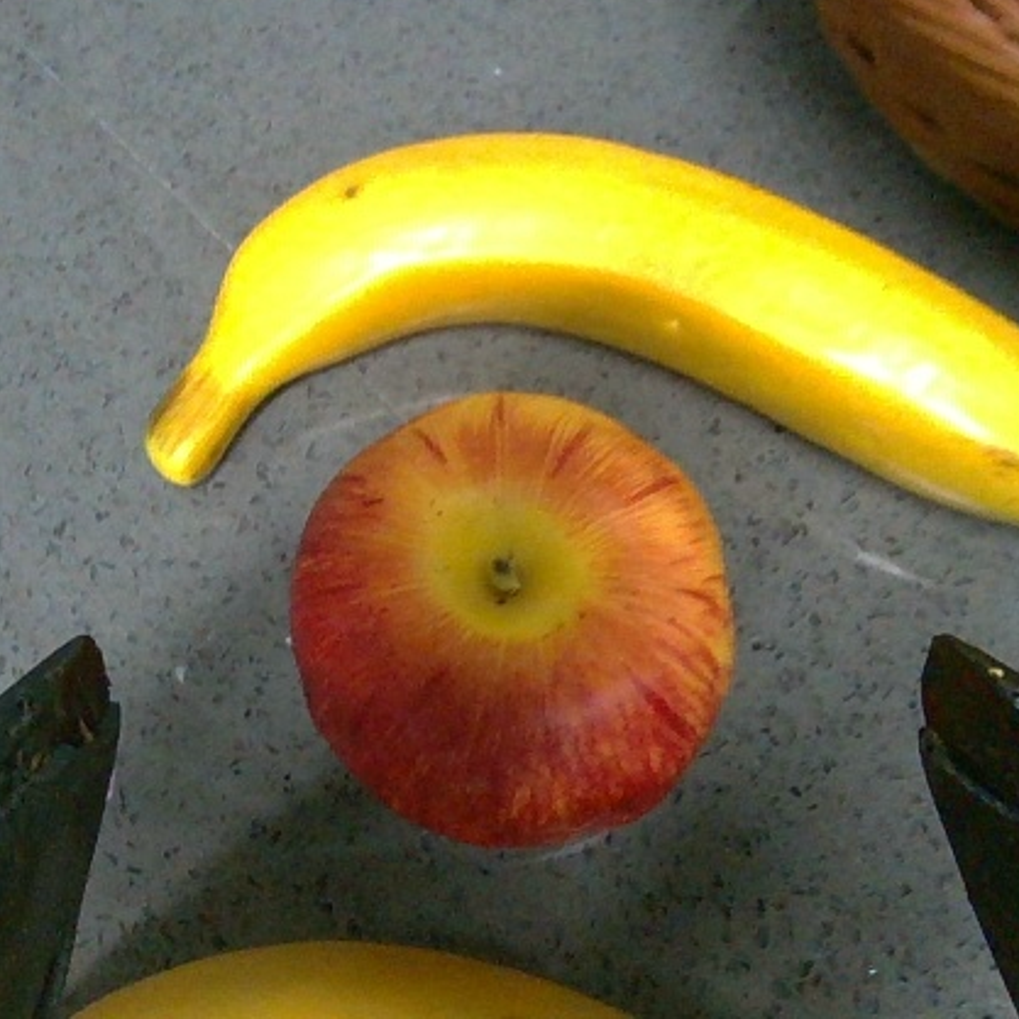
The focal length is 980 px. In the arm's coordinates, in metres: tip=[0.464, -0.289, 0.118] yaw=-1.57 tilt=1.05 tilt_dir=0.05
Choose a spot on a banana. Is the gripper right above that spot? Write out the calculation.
Banana: at (639, 250)
Where the gripper would land: (490, 720)
Gap right in the picture ~ 0.033 m
Gap up in the picture ~ 0.099 m
Picture right, in the arm's axes = (cos(yaw), sin(yaw)) = (cos(-1.57), sin(-1.57)) = (0.001, -1.000)
Picture up, in the arm's axes = (-sin(yaw), cos(yaw)) = (1.000, 0.001)
Move = gap right * picture right + gap up * picture up = 0.033 * (0.001, -1.000) + 0.099 * (1.000, 0.001) = (0.099, -0.033) m
Target = tip + move = (0.464, -0.289) + (0.099, -0.033) = (0.563, -0.322) m
Distance to move = sqrt(0.099**2 + (-0.033)**2) = 0.104 m
Lined up (within 0.02 m)? 0.104 >= 0.02, so no
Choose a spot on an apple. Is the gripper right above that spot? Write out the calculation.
Apple: at (514, 621)
Where the gripper would land: (490, 720)
Gap right in the picture ~ 0.004 m
Gap up in the picture ~ 0.014 m
Picture right, in the arm's axes = (cos(yaw), sin(yaw)) = (cos(-1.57), sin(-1.57)) = (0.001, -1.000)
Picture up, in the arm's axes = (-sin(yaw), cos(yaw)) = (1.000, 0.001)
Move = gap right * picture right + gap up * picture up = 0.004 * (0.001, -1.000) + 0.014 * (1.000, 0.001) = (0.014, -0.004) m
Target = tip + move = (0.464, -0.289) + (0.014, -0.004) = (0.478, -0.293) m
Distance to move = sqrt(0.014**2 + (-0.004)**2) = 0.015 m
Lined up (within 0.02 m)? 0.015 < 0.02, so yes
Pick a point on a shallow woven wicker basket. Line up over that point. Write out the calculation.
Shallow woven wicker basket: at (1008, 23)
Where the gripper would land: (490, 720)
Gap right in the picture ~ 0.099 m
Gap up in the picture ~ 0.124 m
Picture right, in the arm's axes = (cos(yaw), sin(yaw)) = (cos(-1.57), sin(-1.57)) = (0.001, -1.000)
Picture up, in the arm's axes = (-sin(yaw), cos(yaw)) = (1.000, 0.001)
Move = gap right * picture right + gap up * picture up = 0.099 * (0.001, -1.000) + 0.124 * (1.000, 0.001) = (0.124, -0.099) m
Target = tip + move = (0.464, -0.289) + (0.124, -0.099) = (0.588, -0.388) m
Distance to move = sqrt(0.124**2 + (-0.099)**2) = 0.159 m
Already lined up (within 0.02 m)? 0.159 >= 0.02, so no
